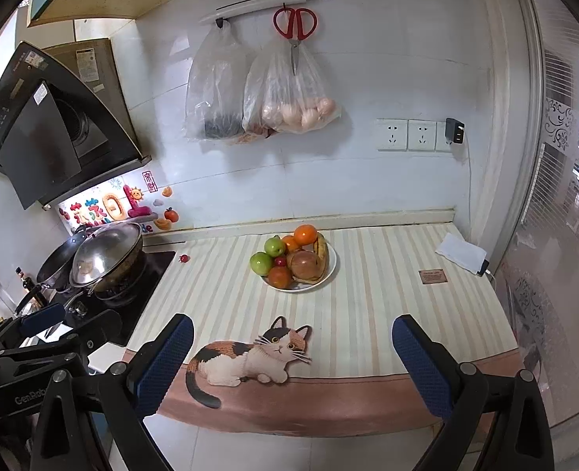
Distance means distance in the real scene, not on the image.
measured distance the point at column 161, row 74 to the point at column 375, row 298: 830 millimetres
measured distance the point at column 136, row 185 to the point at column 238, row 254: 463 millimetres
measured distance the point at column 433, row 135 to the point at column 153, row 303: 951 millimetres
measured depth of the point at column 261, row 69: 447 millimetres
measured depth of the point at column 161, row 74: 507 millimetres
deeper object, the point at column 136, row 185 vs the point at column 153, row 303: the point at column 136, row 185
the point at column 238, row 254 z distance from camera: 759 millimetres
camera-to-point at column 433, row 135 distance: 553 millimetres
